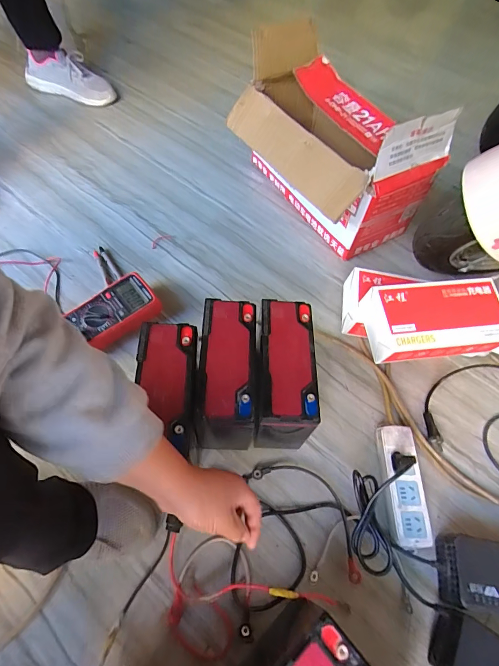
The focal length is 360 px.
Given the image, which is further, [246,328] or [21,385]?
[246,328]

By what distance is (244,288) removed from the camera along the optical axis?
0.73 metres

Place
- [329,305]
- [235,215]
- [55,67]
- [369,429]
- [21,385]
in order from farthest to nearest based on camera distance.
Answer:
[55,67] > [235,215] > [329,305] > [369,429] > [21,385]

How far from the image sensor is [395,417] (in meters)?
0.62

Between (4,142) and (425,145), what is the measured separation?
0.95 meters

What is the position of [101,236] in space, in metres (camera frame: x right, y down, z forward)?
(-0.318, -0.207, 0.780)

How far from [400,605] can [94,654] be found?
0.40 metres

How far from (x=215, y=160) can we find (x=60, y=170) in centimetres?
36.3

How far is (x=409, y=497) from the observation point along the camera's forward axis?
535 millimetres

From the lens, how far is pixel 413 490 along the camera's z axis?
0.54 metres

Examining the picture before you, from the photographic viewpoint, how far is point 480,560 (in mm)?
477

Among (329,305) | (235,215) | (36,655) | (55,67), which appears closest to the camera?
(36,655)

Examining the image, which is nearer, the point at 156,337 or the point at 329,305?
the point at 156,337

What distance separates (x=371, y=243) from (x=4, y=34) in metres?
1.36

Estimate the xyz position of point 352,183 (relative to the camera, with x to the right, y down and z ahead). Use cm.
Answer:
(18.9, -27.2, 66.4)

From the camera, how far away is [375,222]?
724 millimetres

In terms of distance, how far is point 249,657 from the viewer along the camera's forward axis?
0.45 meters

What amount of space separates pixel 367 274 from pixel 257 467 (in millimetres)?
392

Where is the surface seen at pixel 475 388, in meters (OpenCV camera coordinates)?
(0.410, 0.101, 0.658)

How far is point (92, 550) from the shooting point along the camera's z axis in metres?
0.47

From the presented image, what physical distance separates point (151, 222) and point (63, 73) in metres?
0.49

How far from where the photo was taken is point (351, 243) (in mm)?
755

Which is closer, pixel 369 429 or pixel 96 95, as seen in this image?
pixel 369 429
